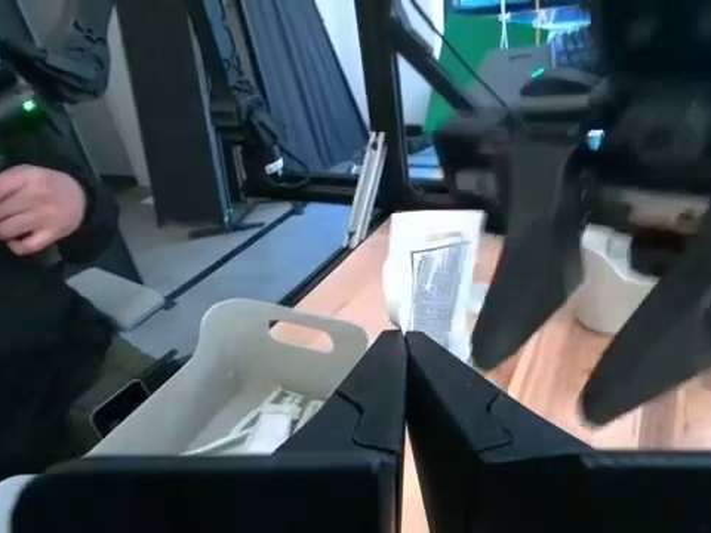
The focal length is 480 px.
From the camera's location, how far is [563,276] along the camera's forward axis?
6.60 inches

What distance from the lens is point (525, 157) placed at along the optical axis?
16.6 centimetres

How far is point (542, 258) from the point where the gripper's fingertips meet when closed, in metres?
0.068

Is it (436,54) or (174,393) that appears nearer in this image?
(174,393)

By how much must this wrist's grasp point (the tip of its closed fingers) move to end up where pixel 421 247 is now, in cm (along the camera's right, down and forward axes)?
(0.4, -2.3, 0.8)

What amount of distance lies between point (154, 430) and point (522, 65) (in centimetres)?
102.6

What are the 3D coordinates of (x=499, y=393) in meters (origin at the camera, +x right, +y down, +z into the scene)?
(0.022, 0.020, 0.074)

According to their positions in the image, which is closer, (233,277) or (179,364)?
(179,364)

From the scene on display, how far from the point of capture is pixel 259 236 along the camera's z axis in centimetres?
265.8

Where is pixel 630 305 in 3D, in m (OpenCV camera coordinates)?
(0.208, 0.030, 0.358)

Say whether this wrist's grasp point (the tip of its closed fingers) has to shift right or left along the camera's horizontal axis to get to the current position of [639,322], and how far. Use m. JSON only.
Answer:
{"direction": "right", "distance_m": 0.059}

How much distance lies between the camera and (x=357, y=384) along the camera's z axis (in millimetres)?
78

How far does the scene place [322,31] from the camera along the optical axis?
3.051 metres

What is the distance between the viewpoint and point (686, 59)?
145 millimetres

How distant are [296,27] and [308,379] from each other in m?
2.947

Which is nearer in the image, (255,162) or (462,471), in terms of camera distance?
(462,471)

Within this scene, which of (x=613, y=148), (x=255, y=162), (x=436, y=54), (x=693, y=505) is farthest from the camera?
(x=255, y=162)

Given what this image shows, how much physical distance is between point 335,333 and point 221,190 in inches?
103.33

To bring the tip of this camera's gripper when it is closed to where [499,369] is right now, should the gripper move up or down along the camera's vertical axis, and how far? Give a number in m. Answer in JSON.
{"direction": "down", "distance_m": 0.062}

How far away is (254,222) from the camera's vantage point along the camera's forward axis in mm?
2846

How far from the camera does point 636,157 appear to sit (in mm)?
157

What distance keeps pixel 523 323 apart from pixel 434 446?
0.284 ft

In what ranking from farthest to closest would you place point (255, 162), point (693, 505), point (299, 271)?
point (299, 271)
point (255, 162)
point (693, 505)

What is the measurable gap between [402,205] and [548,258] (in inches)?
19.59

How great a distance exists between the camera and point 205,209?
9.480 ft

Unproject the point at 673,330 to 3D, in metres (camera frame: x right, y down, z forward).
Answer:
(0.077, 0.016, 0.114)

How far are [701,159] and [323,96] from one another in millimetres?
3156
